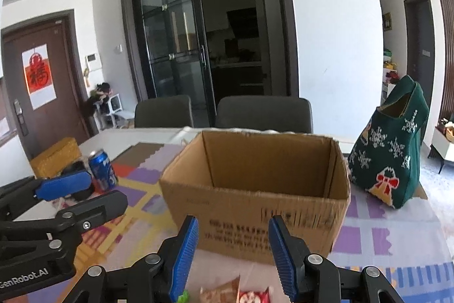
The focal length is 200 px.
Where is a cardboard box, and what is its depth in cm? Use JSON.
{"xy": [233, 180], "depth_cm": 39.0}
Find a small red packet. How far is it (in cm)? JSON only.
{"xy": [256, 299], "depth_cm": 21.8}
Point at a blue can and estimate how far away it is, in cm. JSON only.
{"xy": [101, 168], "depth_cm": 45.2}
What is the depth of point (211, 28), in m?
3.02
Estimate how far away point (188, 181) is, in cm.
32.1
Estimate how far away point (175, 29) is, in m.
1.42
